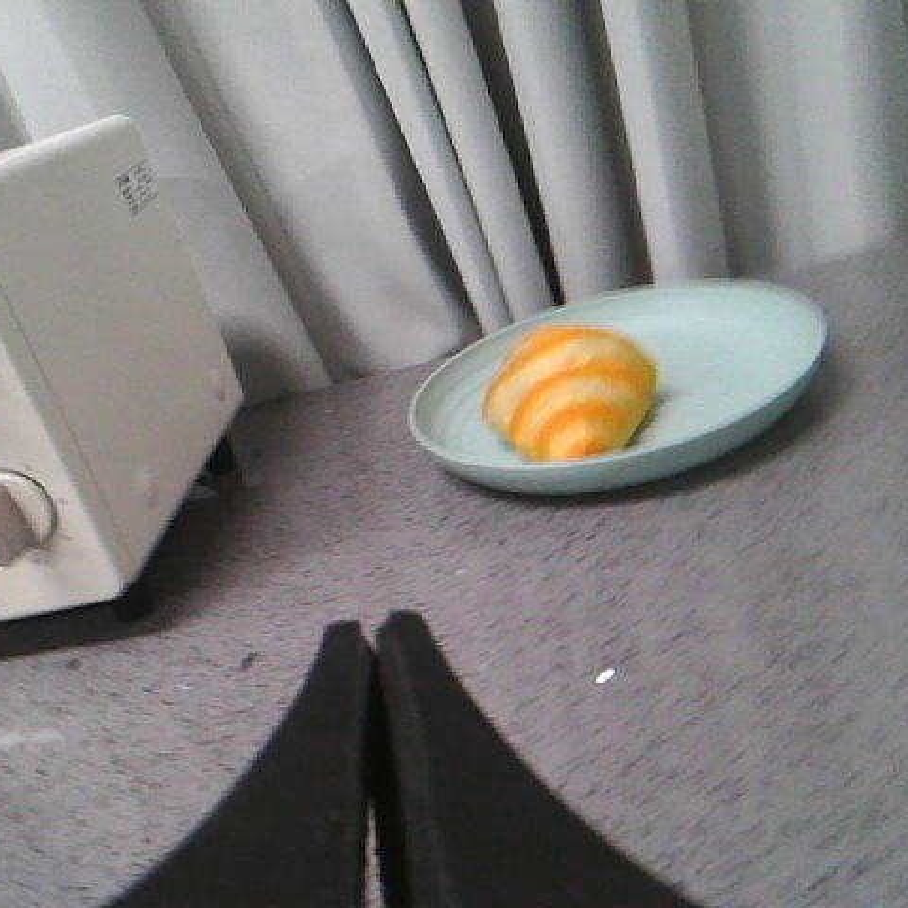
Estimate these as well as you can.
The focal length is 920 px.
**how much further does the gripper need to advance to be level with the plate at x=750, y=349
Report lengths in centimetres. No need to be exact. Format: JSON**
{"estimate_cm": 36}

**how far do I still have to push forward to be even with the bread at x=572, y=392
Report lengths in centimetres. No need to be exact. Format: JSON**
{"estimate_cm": 31}

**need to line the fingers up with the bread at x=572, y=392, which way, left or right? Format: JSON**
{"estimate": "right"}

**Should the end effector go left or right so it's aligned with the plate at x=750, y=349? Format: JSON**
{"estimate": "right"}

